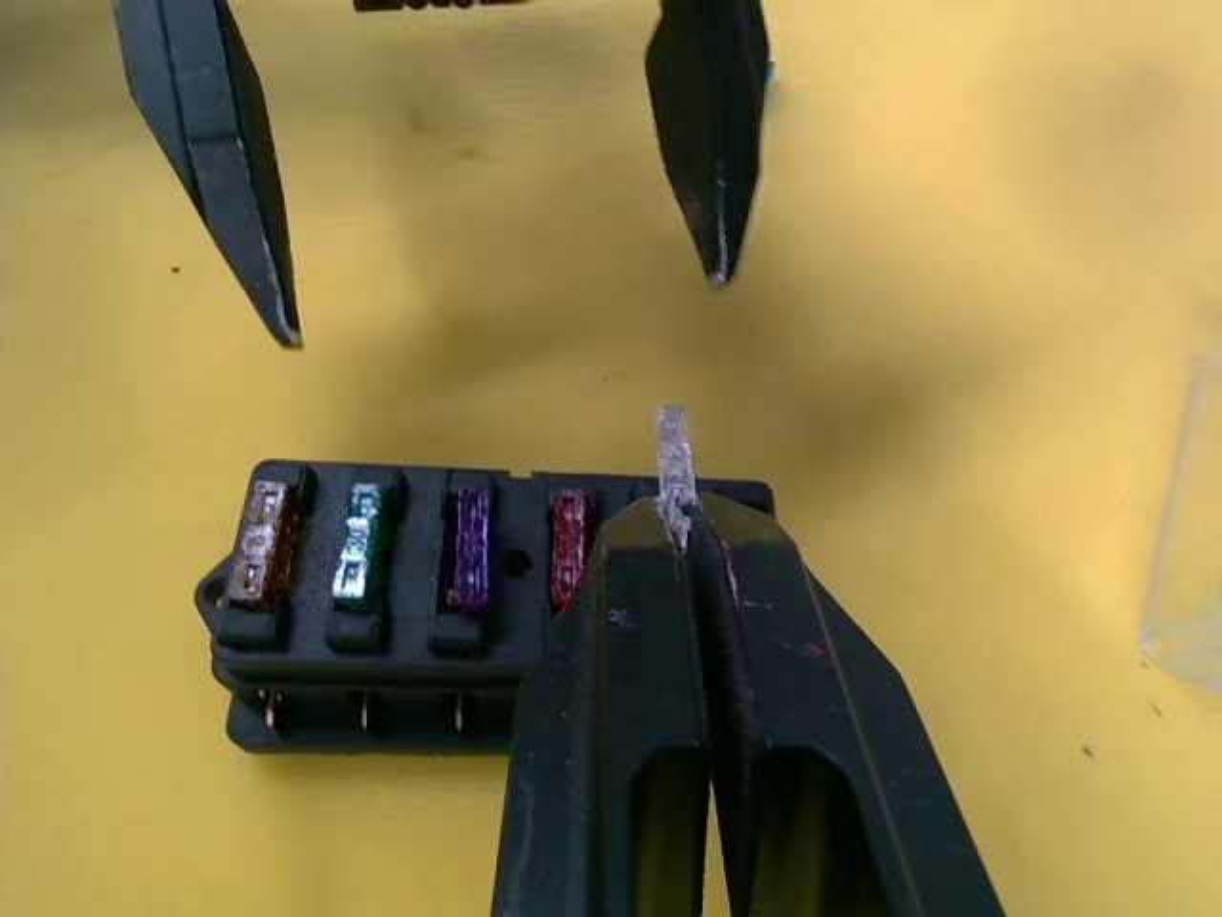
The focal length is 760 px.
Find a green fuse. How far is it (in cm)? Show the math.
Pixel: (367, 543)
Endpoints: (354, 610), (372, 485)
Size in pixels = √((372 - 354)² + (610 - 485)²) = 126 px
Actual size ≈ 2.1 cm
Depth = focal length × actual size / size in pixels = 760 × 2.1 / 126 = 12.7 cm
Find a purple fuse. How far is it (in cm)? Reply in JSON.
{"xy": [468, 597], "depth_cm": 11.6}
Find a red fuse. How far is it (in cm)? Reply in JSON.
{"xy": [569, 505], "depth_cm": 12.5}
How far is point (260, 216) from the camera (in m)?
0.110
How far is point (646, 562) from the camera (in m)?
0.074
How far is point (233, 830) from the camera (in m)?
0.118
